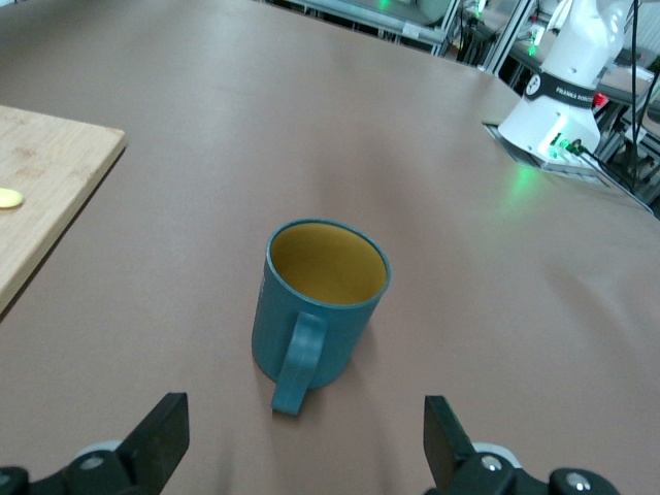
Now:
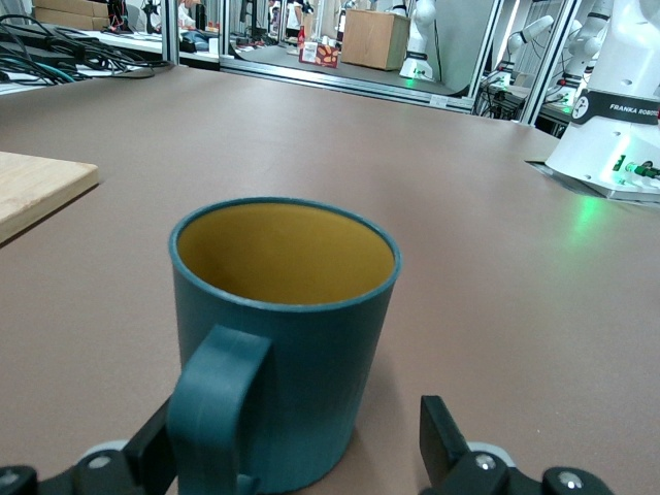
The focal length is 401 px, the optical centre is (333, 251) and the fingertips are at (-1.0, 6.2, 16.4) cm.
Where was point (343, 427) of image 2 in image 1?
[345, 357]
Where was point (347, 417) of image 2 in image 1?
[351, 352]
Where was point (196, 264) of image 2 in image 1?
[279, 268]
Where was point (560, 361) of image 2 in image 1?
[477, 312]
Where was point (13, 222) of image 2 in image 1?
[81, 195]
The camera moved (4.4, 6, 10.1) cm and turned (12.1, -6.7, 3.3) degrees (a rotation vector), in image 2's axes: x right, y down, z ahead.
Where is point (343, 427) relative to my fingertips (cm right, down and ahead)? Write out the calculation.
In image 1: (345, 357)
Lens distortion: small
With the camera's turn undone = (345, 357) rotated by (-12.1, 6.7, -3.3) degrees = (405, 454)
Shift in x = 405 - 343 = 62 px
Pixels from centre = 405 - 333 = 72 px
Depth = (focal length × move right - pixels from centre × move ahead) / shift = (401 × 4.4 - 72 × 10.1) / 62 = (1764.4 - 727.2) / 62 = 1037.2 / 62 = 16.7 cm
Right of the camera = (x - centre x) × depth / focal length = (343 - 333) × 16.7 / 401 = 0.4 cm
Down from the camera = (y - centre y) × depth / focal length = (427 - 251) × 16.7 / 401 = 7.3 cm
Offset = (right, down, depth) - fingertips = (0.4, 7.3, 16.7) - (-1.0, 6.2, 16.4) = (1.4, 1.1, 0.3) cm
Is that point where the fingertips would close? maybe
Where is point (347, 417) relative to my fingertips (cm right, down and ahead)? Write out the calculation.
In image 1: (351, 352)
Lens distortion: small
With the camera's turn undone = (351, 352) rotated by (-12.1, 6.7, -3.3) degrees = (411, 448)
Shift in x = 411 - 347 = 64 px
Pixels from centre = 411 - 333 = 78 px
Depth = (focal length × move right - pixels from centre × move ahead) / shift = (401 × 4.4 - 78 × 10.1) / 64 = (1764.4 - 787.8) / 64 = 976.6 / 64 = 15.3 cm
Right of the camera = (x - centre x) × depth / focal length = (347 - 333) × 15.3 / 401 = 0.5 cm
Down from the camera = (y - centre y) × depth / focal length = (417 - 251) × 15.3 / 401 = 6.3 cm
Offset = (right, down, depth) - fingertips = (0.5, 6.3, 15.3) - (-1.0, 6.2, 16.4) = (1.5, 0.1, -1.1) cm
Is that point where the fingertips would close? yes
